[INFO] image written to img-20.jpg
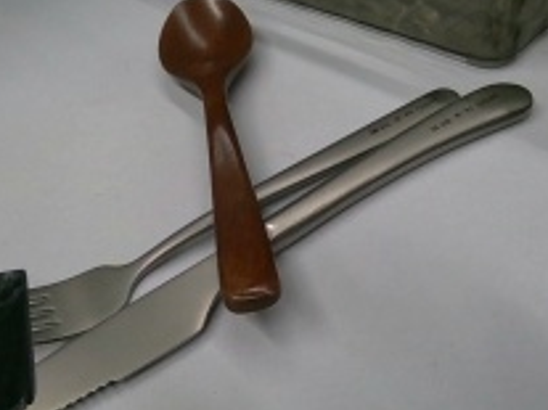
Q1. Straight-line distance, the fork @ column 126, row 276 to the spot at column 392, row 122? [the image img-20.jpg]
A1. About 105 millimetres apart.

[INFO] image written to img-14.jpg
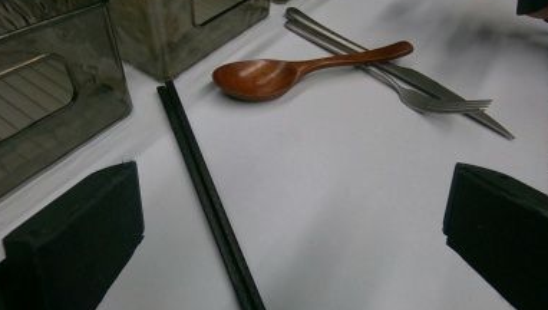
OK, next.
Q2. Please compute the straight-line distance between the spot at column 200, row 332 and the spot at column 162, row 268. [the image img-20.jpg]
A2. Roughly 30 millimetres in a straight line.

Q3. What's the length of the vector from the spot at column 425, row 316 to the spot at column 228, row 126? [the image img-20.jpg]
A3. roughly 97 millimetres

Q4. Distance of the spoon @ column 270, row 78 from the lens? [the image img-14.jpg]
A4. The spoon @ column 270, row 78 sits about 230 millimetres away.

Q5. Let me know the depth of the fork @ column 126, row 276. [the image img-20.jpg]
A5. About 178 millimetres.

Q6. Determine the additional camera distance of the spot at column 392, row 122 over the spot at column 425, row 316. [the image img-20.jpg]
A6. My estimate is 53 millimetres.

